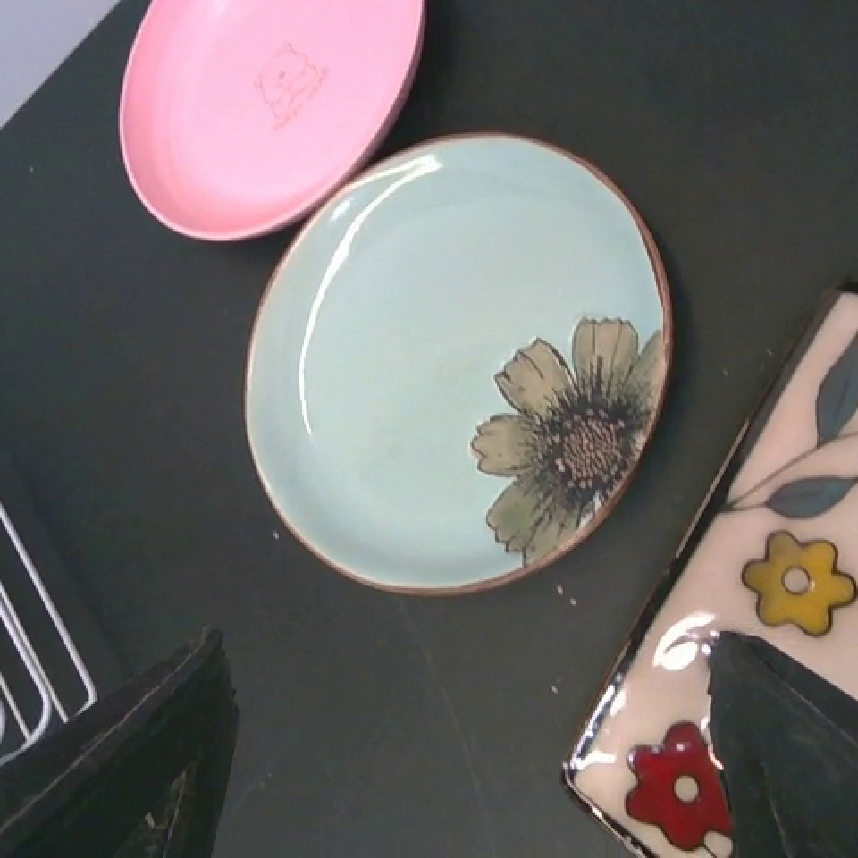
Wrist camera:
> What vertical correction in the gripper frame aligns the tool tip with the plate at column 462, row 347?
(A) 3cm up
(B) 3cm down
B
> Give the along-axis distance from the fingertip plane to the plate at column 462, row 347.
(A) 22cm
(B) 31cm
A
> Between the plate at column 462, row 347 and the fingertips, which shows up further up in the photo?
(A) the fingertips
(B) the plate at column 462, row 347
B
